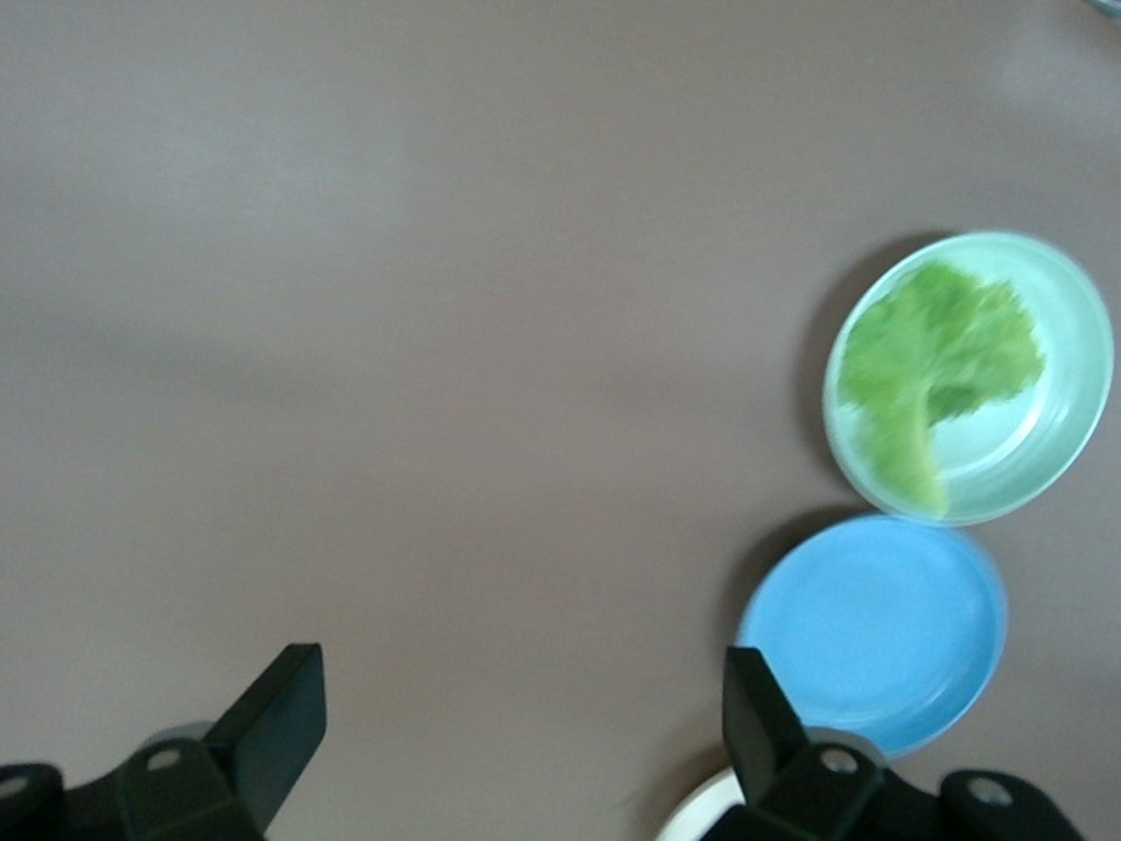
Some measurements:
Teleop here, how wide is the mint green plate at x=1002, y=454 so I can set the jaws? Approx. 8.0 inches.
What's the depth to the mint green plate at x=1002, y=454? Approx. 19.2 inches.
